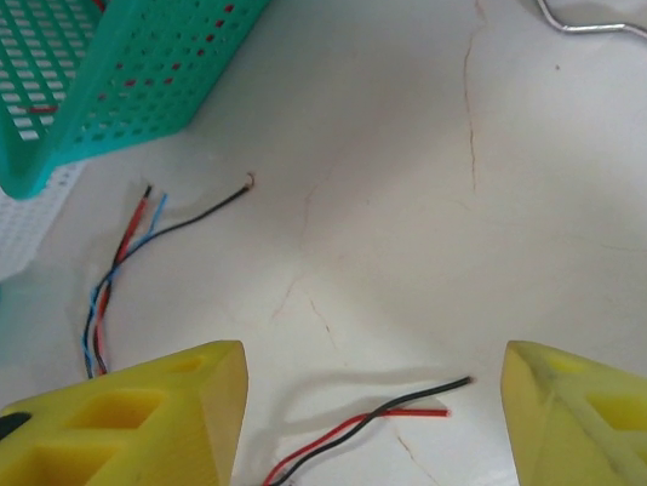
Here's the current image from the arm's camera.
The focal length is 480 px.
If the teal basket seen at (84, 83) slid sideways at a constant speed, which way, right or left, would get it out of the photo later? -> right
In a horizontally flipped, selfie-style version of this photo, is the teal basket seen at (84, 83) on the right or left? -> right
